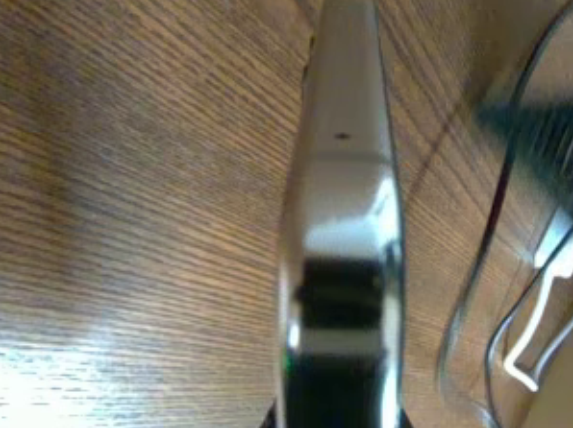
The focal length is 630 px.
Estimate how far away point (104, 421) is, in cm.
17.8
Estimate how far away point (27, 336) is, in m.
0.15
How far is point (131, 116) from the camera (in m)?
0.15
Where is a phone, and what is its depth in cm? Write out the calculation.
Location: (345, 221)
Edge pixels: (278, 270), (401, 273)
Apparent size = √((401 - 278)² + (273 - 270)²) = 123 px
Real size ≈ 1.2 cm
Depth = focal length · real size / apparent size = 630 · 1.2 / 123 = 6.1 cm
